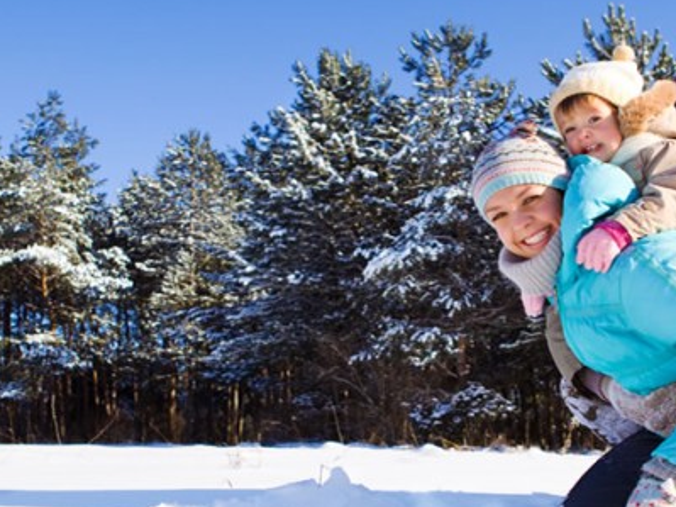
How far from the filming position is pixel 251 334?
1723cm

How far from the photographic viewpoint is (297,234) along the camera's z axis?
53.7 feet

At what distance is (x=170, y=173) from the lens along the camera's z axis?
23.9 meters

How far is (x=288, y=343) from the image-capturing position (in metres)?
16.9

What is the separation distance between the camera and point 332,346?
15824 mm

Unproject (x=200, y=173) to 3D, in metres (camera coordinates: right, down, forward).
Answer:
(-4.29, -2.46, 23.71)

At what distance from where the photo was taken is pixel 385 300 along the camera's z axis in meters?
15.6

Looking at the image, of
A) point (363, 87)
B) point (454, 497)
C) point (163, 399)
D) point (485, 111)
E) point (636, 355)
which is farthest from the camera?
point (163, 399)

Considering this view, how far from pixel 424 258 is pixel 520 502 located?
1122 cm

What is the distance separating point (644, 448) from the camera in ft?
7.87

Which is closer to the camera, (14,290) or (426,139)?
(426,139)

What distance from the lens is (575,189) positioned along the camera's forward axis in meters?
2.35

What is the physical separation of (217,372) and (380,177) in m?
7.01

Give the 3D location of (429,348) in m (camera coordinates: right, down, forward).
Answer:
(1.70, 1.78, 14.22)

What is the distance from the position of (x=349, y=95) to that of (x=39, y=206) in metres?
9.30

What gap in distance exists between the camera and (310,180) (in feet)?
53.9

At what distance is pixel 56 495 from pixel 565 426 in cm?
1558

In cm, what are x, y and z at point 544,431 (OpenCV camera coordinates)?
(471, 407, 1740)

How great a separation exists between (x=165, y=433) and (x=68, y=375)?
3462 millimetres

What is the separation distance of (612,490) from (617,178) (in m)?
0.94

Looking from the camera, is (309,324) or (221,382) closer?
(309,324)

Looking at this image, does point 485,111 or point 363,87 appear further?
point 363,87

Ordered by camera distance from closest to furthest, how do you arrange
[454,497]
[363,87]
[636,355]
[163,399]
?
[636,355] → [454,497] → [363,87] → [163,399]
